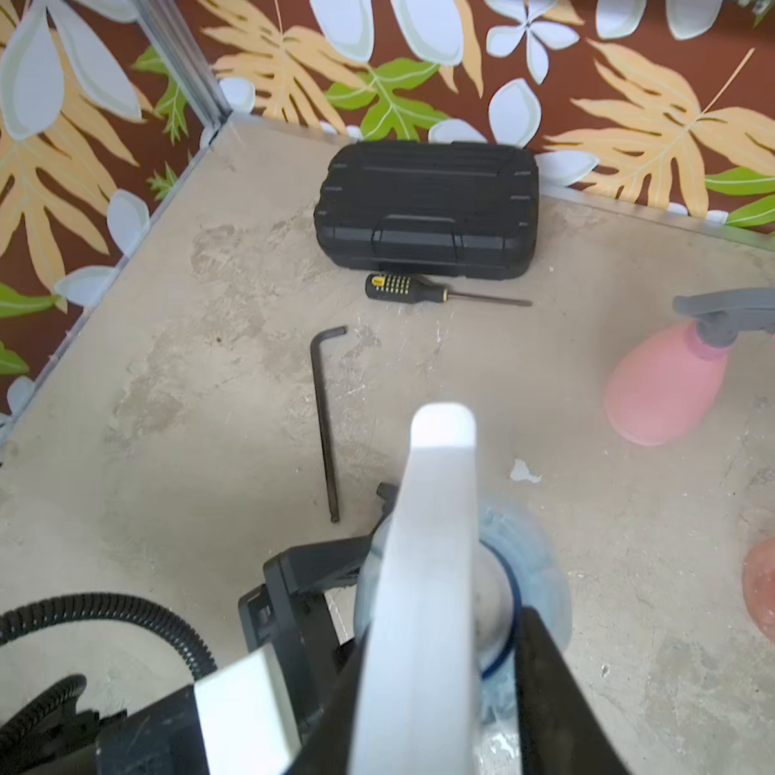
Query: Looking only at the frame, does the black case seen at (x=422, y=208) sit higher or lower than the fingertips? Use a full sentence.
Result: In the frame, the black case seen at (x=422, y=208) appears higher than the fingertips.
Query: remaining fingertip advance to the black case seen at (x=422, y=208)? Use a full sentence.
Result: Projected onto the approach axis, the distance from the fingertips to the black case seen at (x=422, y=208) comes to 43.9 cm.
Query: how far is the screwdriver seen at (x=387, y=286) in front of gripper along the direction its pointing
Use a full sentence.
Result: Moving straight along its axis, the tool tip reaches the level of the screwdriver seen at (x=387, y=286) after 42.5 cm.
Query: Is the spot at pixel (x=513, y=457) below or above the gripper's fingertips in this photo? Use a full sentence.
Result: In the photo, the spot at pixel (x=513, y=457) is above the gripper's fingertips.
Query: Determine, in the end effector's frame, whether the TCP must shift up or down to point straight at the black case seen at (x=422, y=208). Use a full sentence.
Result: To aim directly at the black case seen at (x=422, y=208), the end effector must shift, in its own frame, up.
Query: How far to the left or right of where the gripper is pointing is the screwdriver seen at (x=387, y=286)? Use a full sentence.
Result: To be in line with the screwdriver seen at (x=387, y=286), the fingertips should slide 7.7 cm left.
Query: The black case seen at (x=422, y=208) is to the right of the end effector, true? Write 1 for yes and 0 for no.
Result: 0
